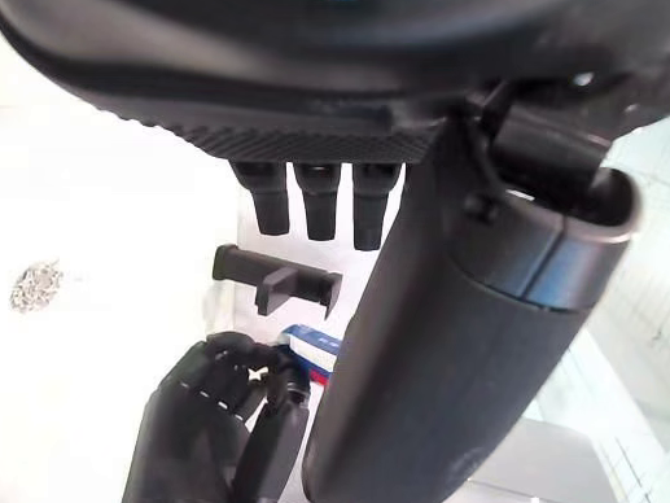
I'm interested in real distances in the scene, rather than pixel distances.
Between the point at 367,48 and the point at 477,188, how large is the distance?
0.069 ft

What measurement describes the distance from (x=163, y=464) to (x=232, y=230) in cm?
42.8

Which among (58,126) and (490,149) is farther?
(58,126)

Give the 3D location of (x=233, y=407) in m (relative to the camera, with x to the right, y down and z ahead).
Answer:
(-0.072, 0.113, 0.280)

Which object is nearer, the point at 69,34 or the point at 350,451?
the point at 69,34

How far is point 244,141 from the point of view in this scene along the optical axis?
0.224 feet

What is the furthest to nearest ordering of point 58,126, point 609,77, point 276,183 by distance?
point 58,126
point 276,183
point 609,77

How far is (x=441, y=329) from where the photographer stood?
0.188ft

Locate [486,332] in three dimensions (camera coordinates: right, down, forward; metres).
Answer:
(0.022, 0.012, 0.054)

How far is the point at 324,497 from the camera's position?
8.6 centimetres

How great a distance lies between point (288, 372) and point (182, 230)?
1.032 feet

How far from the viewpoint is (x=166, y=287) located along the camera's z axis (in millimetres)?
552

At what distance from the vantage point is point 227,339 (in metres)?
0.291

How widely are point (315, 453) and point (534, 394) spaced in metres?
0.051

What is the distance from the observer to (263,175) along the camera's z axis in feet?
0.466

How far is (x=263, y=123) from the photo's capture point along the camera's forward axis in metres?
0.054

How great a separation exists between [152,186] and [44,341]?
7.90 inches

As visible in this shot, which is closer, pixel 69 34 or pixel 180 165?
pixel 69 34

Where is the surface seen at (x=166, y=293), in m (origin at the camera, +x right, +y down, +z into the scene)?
(-0.231, 0.059, 0.557)

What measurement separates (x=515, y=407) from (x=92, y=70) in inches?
2.95

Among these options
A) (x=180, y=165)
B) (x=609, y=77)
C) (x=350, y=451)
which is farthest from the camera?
(x=180, y=165)

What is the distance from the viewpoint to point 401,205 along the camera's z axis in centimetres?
6.6

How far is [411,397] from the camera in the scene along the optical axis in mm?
64
